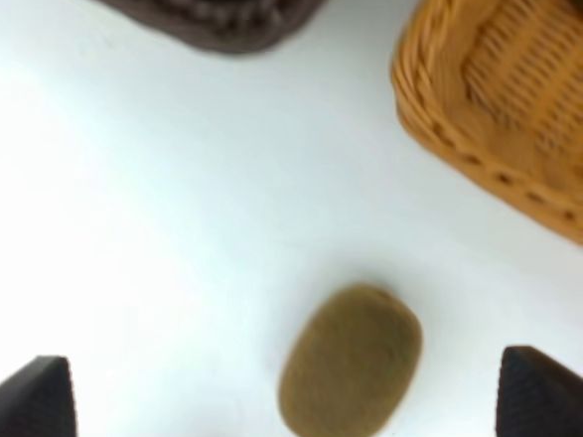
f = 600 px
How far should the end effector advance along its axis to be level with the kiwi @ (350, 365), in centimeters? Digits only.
13.4

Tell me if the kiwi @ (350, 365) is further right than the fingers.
yes

